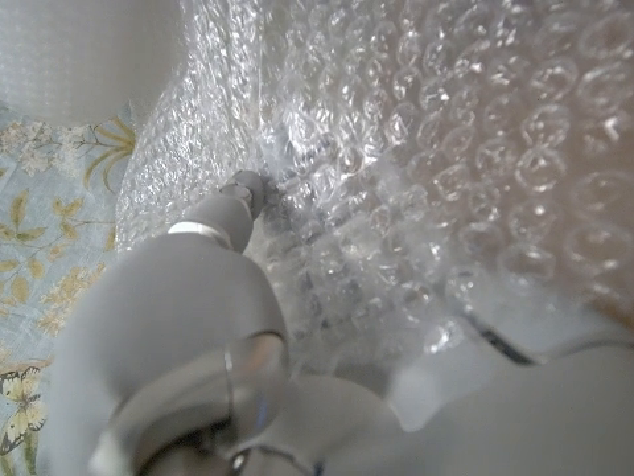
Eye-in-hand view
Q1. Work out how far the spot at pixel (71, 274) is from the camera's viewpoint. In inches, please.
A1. 15.8 in.

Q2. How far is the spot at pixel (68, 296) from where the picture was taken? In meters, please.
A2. Close to 0.390 m.

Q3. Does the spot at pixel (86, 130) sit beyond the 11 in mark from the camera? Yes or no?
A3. yes

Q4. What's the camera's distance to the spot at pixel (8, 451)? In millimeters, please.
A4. Estimated at 317 mm.

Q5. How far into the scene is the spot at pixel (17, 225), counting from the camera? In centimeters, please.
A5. Somewhere near 40.8 cm.

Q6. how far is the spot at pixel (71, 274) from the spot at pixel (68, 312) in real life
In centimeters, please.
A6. Straight line: 4.9 cm.

